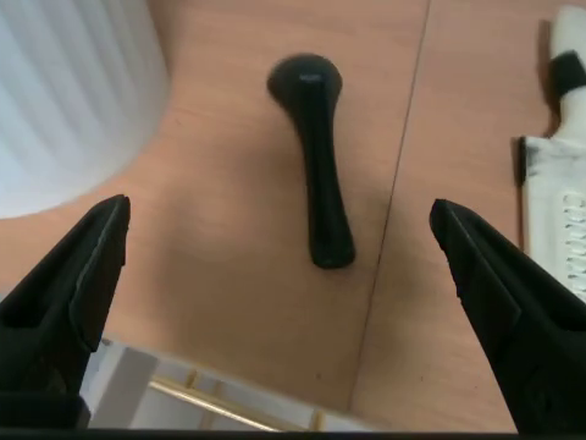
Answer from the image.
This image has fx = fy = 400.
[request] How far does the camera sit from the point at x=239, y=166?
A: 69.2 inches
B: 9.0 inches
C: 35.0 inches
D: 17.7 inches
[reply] B
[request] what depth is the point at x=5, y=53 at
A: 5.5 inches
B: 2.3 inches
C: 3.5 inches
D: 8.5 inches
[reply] A
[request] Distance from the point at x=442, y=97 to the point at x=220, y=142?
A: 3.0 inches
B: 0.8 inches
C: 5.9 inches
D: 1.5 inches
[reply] C
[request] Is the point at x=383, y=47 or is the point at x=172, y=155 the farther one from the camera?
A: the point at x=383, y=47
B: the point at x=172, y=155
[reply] A
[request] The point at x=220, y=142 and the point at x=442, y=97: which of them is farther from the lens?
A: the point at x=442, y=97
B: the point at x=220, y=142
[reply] A
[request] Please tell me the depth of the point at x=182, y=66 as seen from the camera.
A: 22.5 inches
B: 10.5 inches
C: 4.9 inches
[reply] B
